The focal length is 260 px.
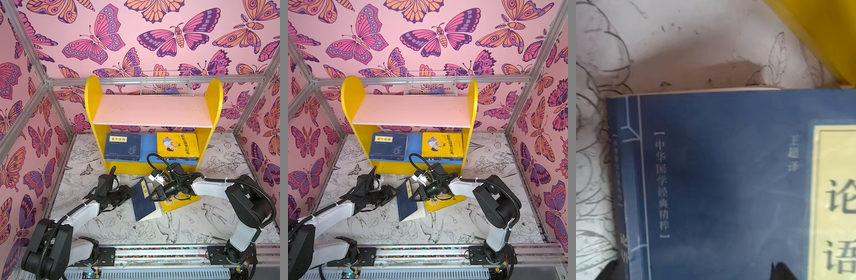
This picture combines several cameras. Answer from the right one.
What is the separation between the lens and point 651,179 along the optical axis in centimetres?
10.7

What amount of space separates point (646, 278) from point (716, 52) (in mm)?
122

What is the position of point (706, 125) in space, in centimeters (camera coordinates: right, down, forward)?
(-0.4, -0.6, 10.5)

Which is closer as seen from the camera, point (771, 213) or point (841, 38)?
point (771, 213)

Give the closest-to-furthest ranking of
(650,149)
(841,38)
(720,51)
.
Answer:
(650,149), (720,51), (841,38)

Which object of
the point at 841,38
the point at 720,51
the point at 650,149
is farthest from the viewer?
the point at 841,38

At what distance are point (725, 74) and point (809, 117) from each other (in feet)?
0.267

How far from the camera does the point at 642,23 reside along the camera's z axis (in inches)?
4.80

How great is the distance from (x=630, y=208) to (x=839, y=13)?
0.284 meters

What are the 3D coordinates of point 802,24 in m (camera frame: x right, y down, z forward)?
(0.072, -0.092, 0.225)

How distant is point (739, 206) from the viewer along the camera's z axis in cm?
11.1

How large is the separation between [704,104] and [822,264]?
0.083 metres

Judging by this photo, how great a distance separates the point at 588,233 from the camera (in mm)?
118

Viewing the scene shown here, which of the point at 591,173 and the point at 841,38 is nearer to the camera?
the point at 591,173

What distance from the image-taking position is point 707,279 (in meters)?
0.116

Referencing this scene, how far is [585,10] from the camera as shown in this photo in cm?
10.1

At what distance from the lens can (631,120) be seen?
0.102m

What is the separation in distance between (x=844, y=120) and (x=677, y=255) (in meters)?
0.086

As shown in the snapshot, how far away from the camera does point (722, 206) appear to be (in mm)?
111

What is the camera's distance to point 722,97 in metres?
0.104

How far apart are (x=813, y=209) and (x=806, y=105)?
0.135 feet

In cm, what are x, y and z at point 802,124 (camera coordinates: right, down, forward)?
(3.4, -0.6, 10.8)

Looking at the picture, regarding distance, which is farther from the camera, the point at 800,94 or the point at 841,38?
the point at 841,38
